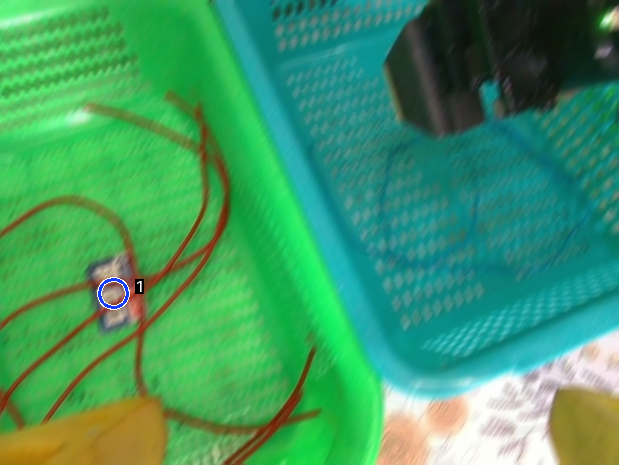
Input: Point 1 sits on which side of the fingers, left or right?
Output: left
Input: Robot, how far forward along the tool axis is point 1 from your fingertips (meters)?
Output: 0.191 metres
